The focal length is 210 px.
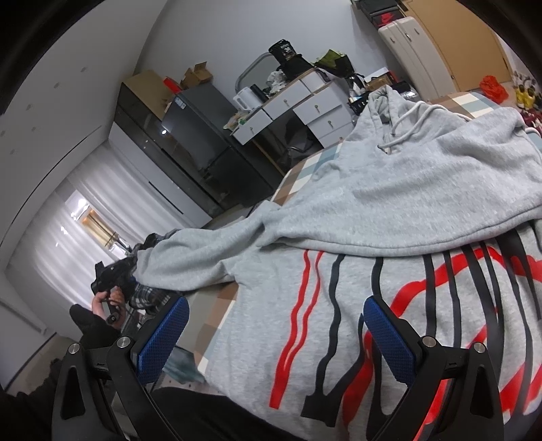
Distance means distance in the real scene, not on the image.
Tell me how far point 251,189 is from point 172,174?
4.029ft

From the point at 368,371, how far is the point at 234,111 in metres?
2.233

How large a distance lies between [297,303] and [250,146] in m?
1.838

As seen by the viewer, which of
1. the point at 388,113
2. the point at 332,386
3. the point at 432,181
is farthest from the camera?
the point at 388,113

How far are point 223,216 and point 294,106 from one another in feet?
5.758

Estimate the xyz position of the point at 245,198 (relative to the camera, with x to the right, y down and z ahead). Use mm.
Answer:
(-345, -389, 2166)

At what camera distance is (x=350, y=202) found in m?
0.310

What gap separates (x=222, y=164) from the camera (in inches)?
74.77

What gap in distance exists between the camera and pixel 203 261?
443 millimetres

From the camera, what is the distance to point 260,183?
194.4 centimetres

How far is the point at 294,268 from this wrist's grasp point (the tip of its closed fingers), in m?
0.171

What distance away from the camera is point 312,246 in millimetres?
300

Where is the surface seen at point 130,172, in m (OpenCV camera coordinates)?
(-2.335, -1.002, 2.593)

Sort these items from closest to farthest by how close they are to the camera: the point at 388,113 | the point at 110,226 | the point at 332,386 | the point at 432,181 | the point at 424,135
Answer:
the point at 332,386 → the point at 432,181 → the point at 424,135 → the point at 388,113 → the point at 110,226

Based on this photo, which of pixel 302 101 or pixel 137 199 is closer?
pixel 302 101

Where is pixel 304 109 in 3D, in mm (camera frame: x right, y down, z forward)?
(187, -897, 1292)

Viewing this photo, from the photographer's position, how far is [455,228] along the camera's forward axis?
0.497ft

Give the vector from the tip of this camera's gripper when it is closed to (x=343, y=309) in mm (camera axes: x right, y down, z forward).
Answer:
(65, 39, 67)

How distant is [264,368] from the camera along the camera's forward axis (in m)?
0.210

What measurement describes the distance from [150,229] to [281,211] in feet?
10.049

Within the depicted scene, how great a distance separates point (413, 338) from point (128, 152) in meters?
3.443

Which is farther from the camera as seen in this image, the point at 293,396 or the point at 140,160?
the point at 140,160

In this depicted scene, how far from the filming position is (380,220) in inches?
9.59

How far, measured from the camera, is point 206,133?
166.2cm

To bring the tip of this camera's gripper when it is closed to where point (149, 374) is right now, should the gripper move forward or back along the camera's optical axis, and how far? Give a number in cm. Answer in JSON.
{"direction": "back", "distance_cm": 7.0}

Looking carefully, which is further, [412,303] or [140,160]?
[140,160]

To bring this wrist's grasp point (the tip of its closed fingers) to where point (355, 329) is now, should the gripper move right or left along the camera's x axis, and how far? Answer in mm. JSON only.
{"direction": "right", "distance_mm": 72}
